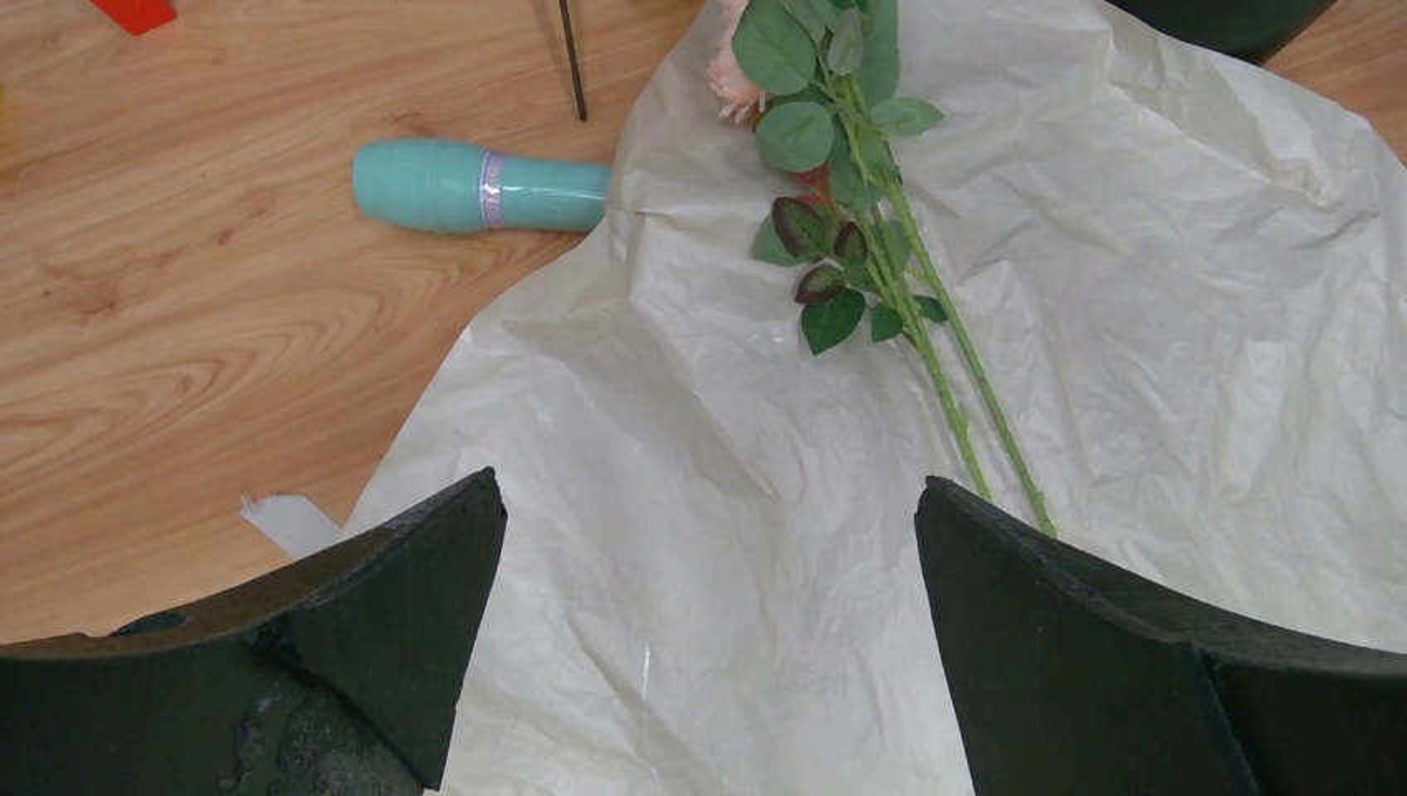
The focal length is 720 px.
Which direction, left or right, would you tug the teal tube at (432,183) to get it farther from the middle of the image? left
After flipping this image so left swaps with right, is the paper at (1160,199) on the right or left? left
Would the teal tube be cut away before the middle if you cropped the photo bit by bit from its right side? no
